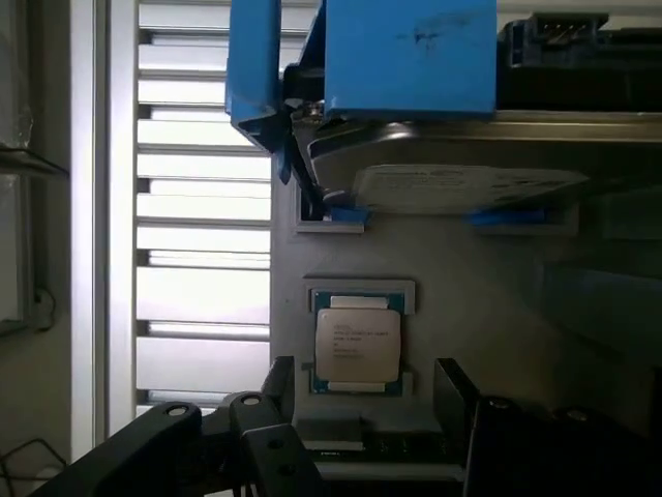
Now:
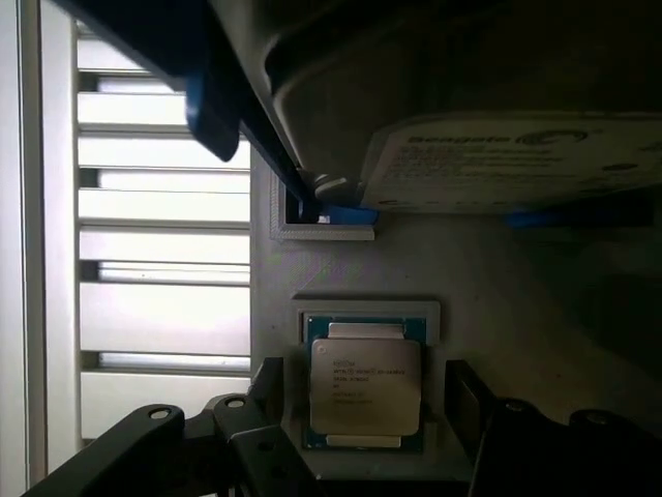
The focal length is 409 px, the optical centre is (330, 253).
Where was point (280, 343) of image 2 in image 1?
[293, 312]
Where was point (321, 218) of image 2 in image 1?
[325, 217]
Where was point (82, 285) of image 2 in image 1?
[138, 269]
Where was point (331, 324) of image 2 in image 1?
[332, 297]
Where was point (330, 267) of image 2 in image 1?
[331, 255]
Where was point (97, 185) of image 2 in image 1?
[149, 191]
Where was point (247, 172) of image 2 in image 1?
[268, 182]
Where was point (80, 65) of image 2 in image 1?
[140, 99]
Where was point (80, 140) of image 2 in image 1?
[138, 156]
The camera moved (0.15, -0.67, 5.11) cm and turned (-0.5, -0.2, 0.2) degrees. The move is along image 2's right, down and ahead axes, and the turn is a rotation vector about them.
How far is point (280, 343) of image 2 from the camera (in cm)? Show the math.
Same point in image 1: (293, 312)
Lens distortion: small
Without the rotation = (293, 312) rotated by (0.5, 0.2, -0.2) degrees = (295, 308)
Parallax in y = 308 - 343 = -35 px
Pixels from centre = 308 - 253 = 55 px
Depth = (focal length · move down - pixels from centre · move ahead) / parallax = (409 · (-0.67) - 55 · 5.11) / (-35) = (-274.03 - 281.05) / (-35) = -555.08 / (-35) = 15.9 cm
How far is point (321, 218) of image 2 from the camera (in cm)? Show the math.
Same point in image 1: (325, 217)
Lens distortion: small
Without the rotation = (325, 217) rotated by (0.5, 0.2, -0.2) degrees = (326, 213)
Parallax in x = 326 - 321 = 5 px, too small to triangulate
Estimated depth ≈ 15.8 cm
